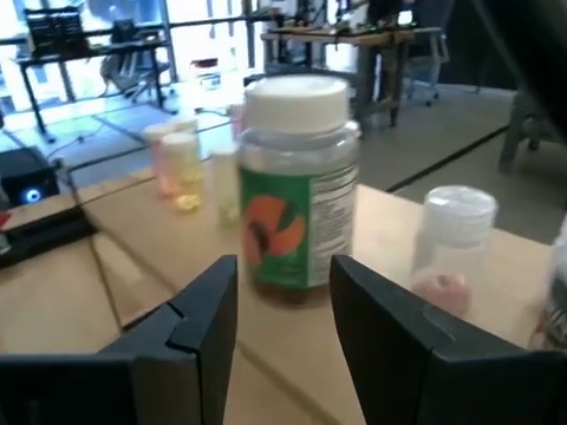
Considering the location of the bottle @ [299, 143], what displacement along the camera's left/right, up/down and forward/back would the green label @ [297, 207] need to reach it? 0.0 cm to the right, then 2.8 cm up, then 0.8 cm back
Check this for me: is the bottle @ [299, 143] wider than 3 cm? yes
